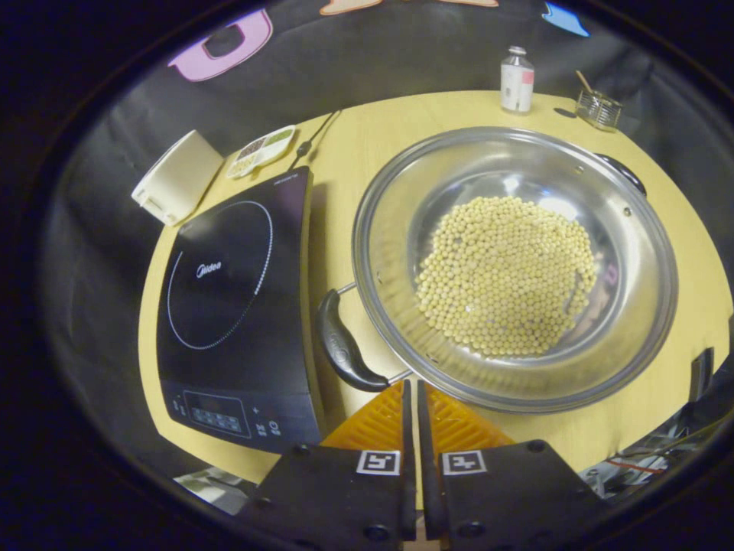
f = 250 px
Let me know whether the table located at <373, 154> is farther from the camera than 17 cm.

yes

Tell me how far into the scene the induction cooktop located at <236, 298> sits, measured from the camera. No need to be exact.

I'd say 23 cm.

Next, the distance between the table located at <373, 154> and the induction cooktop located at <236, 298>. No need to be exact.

They're about 29 cm apart.

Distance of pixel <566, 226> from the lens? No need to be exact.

The camera is 20 cm from pixel <566, 226>.

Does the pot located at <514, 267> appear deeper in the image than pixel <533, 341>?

yes

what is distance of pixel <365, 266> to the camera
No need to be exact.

Depth: 18 cm.

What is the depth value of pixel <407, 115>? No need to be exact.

38 cm, roughly.

